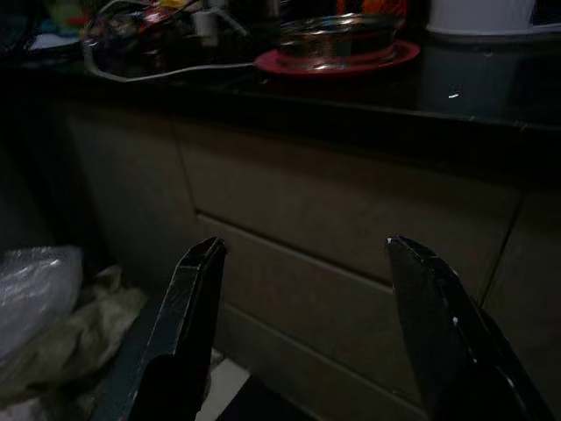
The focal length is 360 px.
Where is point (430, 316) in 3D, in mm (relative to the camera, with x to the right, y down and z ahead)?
(33, 25, 81)

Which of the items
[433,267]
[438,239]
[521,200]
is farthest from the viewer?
[438,239]

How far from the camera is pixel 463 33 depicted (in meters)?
0.580

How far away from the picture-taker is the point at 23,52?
750 millimetres

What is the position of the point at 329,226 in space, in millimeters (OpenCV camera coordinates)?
(61, 27, 497)

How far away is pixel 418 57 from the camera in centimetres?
48.8

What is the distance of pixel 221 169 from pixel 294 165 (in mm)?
166

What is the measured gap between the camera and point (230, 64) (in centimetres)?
54.8

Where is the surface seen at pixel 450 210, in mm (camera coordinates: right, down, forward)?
(170, 3, 365)

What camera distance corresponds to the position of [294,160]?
47.7cm

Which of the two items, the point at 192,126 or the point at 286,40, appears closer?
the point at 286,40

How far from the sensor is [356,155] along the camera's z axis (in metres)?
0.408

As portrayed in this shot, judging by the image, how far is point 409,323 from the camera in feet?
0.306

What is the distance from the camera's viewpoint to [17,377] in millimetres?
641

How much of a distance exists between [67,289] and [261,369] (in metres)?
0.500

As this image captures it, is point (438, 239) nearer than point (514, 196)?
No

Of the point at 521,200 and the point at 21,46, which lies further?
the point at 21,46

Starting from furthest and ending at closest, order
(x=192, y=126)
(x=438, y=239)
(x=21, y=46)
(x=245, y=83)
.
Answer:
(x=21, y=46) → (x=192, y=126) → (x=245, y=83) → (x=438, y=239)

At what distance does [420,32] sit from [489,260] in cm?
44.8

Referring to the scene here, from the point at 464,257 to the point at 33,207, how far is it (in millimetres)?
965

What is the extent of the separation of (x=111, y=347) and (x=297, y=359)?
0.390 m

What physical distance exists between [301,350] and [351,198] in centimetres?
41.9

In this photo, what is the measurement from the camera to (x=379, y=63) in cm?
41.7
